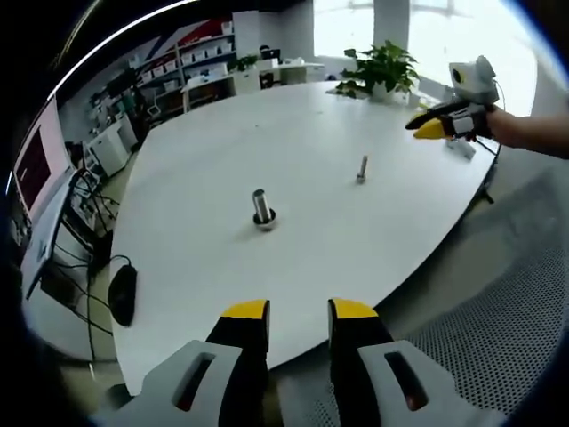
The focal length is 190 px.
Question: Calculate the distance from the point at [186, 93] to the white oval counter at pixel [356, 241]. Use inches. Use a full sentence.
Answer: The distance separating the point at [186, 93] and the white oval counter at pixel [356, 241] is roughly 127.5 inches.

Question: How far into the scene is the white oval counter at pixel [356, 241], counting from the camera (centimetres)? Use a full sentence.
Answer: From where the picture was taken, the white oval counter at pixel [356, 241] is about 27.3 centimetres away.

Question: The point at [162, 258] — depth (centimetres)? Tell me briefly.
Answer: The depth of the point at [162, 258] is 26.1 centimetres.

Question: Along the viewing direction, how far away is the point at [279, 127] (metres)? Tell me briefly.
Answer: The depth of the point at [279, 127] is 0.537 metres.

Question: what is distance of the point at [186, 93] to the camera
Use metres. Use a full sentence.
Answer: In this image, the depth of the point at [186, 93] is roughly 2.109 metres.

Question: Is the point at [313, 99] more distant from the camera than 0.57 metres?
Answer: Yes.

